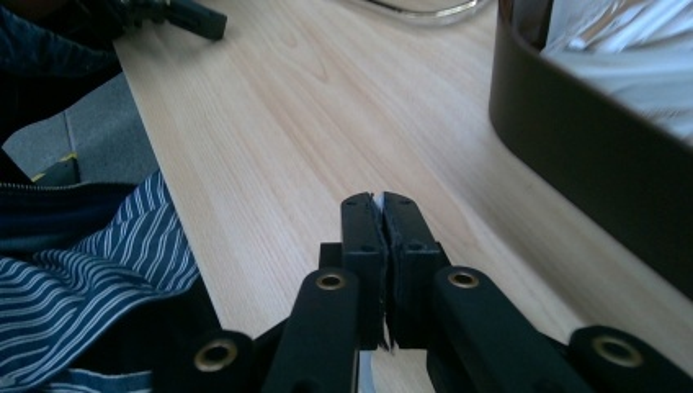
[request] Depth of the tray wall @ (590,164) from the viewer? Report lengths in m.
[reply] The camera is 0.131m from the tray wall @ (590,164).
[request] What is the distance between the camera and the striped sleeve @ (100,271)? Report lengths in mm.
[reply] About 236mm.
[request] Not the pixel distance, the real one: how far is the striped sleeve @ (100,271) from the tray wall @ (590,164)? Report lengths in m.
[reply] The distance is about 0.283m.
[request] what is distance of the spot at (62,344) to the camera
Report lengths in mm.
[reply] Depth: 204mm.
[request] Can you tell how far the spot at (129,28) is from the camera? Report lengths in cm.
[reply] I'd say 33.2cm.
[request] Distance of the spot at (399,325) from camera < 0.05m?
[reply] nope
